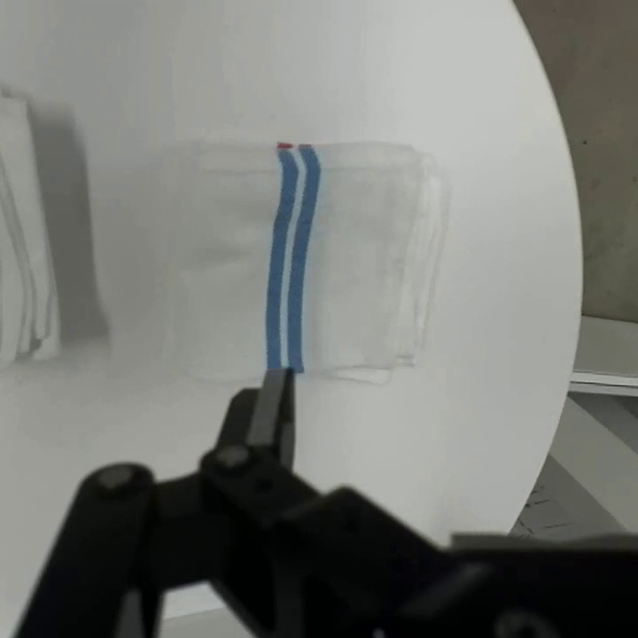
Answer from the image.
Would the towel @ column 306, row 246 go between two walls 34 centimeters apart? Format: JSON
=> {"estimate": true}
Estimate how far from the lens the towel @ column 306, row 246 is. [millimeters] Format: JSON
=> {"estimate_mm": 395}
